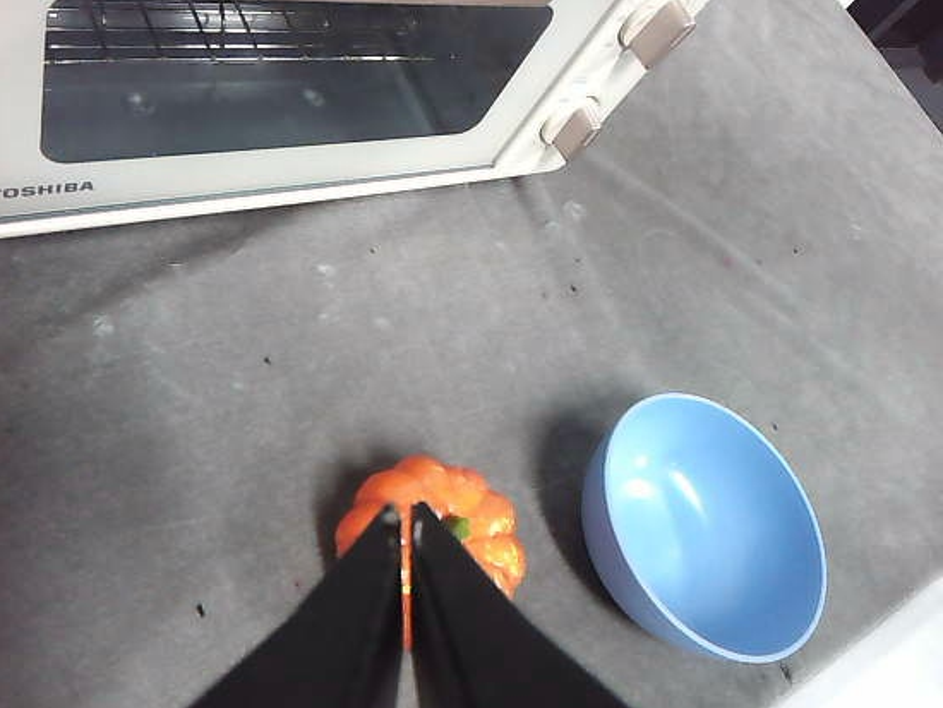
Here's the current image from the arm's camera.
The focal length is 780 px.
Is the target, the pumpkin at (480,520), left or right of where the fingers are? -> right
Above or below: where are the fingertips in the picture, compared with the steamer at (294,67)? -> below
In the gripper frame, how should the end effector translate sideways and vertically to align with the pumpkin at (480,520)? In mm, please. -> right: 32 millimeters, down: 128 millimeters
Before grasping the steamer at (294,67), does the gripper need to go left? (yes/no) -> yes
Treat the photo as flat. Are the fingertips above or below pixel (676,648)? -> above
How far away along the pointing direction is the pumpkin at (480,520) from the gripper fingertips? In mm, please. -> approximately 195 millimeters
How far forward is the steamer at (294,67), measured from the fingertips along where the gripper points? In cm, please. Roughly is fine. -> approximately 40 centimeters
